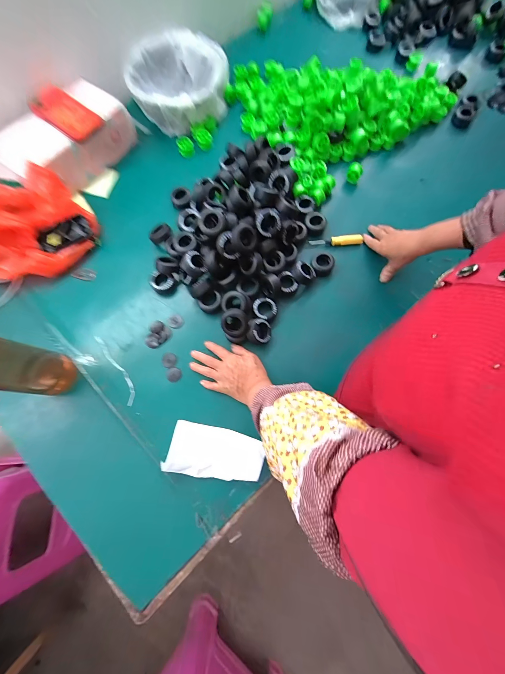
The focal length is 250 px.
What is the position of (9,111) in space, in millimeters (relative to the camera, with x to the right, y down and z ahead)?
(-565, -525, 587)

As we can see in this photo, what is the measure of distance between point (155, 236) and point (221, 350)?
284 mm

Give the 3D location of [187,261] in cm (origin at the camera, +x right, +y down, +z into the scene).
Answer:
(-12.2, -14.3, 47.6)

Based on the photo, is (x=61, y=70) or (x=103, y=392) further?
(x=61, y=70)

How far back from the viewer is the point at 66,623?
37.58 inches

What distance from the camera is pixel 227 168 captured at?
0.605 m

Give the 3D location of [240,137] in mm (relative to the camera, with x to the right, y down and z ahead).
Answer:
(-31, -520, 661)

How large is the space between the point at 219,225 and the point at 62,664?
1.691 meters

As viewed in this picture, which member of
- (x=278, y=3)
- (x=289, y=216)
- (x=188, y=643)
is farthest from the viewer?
(x=278, y=3)

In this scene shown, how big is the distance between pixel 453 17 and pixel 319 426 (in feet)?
4.203

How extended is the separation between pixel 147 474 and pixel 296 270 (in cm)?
47.4

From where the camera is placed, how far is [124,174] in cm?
63.9

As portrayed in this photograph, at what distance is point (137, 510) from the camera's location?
423 millimetres

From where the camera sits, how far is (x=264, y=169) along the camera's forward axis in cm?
54.9

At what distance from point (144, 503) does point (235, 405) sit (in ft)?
0.727

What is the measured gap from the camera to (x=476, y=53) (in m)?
0.753

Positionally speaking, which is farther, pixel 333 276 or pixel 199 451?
pixel 333 276

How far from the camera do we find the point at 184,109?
0.600 meters

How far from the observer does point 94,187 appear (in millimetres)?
619

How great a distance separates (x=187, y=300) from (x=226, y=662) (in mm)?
1142

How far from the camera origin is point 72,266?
1.772 ft

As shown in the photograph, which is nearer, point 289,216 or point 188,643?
point 289,216

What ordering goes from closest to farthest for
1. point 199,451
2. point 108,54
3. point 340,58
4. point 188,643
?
point 199,451 < point 108,54 < point 188,643 < point 340,58
